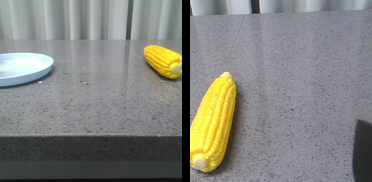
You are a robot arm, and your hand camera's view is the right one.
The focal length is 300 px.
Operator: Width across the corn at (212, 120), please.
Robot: Around 4.9 cm.
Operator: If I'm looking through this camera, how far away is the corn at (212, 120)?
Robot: Around 36.4 cm.
